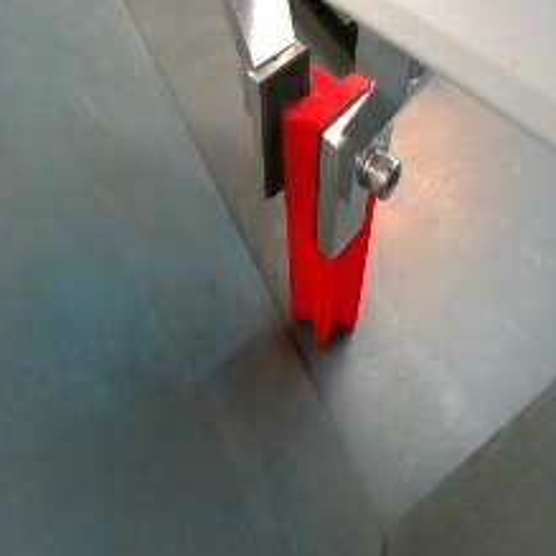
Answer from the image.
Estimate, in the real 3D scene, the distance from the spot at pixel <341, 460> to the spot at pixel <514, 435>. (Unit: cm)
7.7
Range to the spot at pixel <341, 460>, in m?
0.177
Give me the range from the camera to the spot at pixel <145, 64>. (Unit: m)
0.293
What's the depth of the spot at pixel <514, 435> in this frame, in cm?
17.0
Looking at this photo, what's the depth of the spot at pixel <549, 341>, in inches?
7.9
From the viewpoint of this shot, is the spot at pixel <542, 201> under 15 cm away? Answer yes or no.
no
